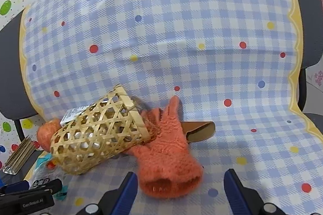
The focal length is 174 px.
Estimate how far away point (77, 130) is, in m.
0.194
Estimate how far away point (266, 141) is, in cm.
24.7
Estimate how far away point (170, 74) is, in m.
0.282
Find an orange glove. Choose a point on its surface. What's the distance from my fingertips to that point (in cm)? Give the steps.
Where the fingertips would meet: at (181, 180), depth ≈ 12.9 cm
Orange glove: at (169, 150), depth ≈ 21.8 cm
Ahead = object depth - fingertip depth = 21.8 - 12.9 = 8.9 cm
Right of the fingertips ≈ -1.4 cm
Down from the fingertips ≈ -1.4 cm
Total distance = sqrt(ahead^2 + right^2 + down^2) = sqrt(8.9^2 + (-1.4)^2 + (-1.4)^2) = 9.1 cm
